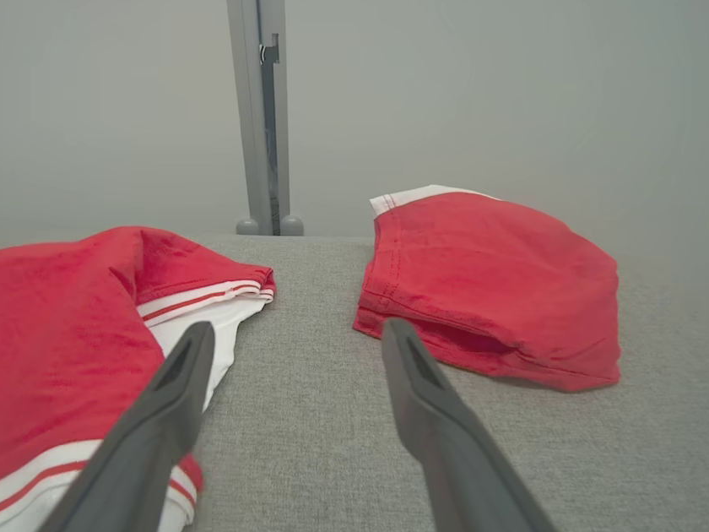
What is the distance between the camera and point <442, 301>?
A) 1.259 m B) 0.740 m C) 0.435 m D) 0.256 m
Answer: D
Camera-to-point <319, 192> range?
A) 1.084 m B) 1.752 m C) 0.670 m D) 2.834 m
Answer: C
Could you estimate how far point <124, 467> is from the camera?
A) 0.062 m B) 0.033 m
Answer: A
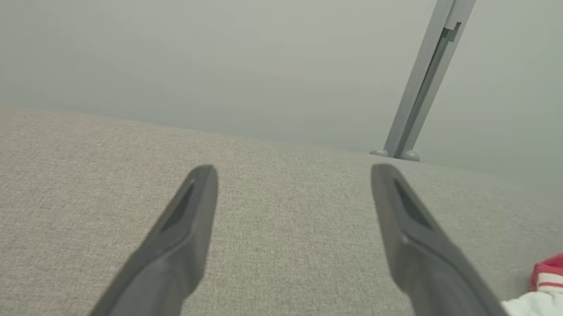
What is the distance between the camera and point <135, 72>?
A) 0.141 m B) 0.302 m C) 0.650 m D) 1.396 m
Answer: C
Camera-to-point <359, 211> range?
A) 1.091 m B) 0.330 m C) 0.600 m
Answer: B
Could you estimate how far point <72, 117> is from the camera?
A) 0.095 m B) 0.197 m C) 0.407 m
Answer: C
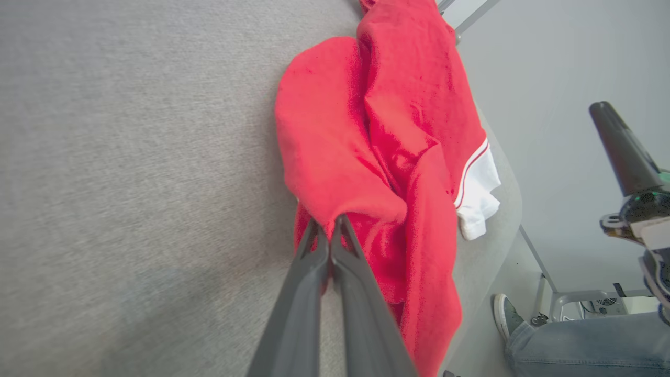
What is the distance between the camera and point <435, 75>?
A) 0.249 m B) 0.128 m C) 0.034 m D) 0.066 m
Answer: A
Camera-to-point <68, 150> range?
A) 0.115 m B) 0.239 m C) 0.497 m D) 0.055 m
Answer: A
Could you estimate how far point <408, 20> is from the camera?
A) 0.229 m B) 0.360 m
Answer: A
